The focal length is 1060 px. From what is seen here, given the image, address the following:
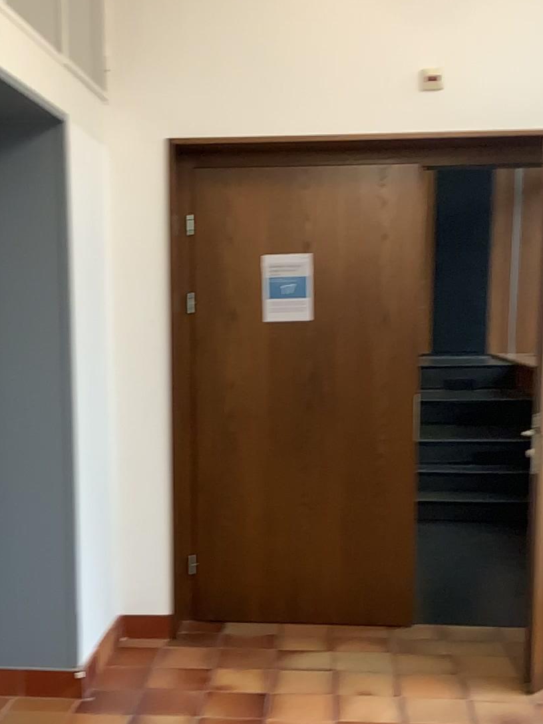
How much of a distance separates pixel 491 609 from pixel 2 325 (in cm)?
260

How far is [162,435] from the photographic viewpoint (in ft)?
15.5

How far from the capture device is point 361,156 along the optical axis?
4.78m

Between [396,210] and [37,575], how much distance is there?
221 cm

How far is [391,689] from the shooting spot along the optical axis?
408 cm

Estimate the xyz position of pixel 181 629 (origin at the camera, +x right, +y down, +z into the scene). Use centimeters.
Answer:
(-41, 122, 478)

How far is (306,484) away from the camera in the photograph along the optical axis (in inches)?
192

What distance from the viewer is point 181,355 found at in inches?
191

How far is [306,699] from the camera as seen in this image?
3.96 metres

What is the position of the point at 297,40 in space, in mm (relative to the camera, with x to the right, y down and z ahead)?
(102, -1327, 4513)

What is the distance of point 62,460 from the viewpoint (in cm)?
399

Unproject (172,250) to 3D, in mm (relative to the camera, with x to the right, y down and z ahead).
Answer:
(-447, -498, 4795)

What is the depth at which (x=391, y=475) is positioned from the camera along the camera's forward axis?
15.9 feet

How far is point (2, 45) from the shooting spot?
3.03m
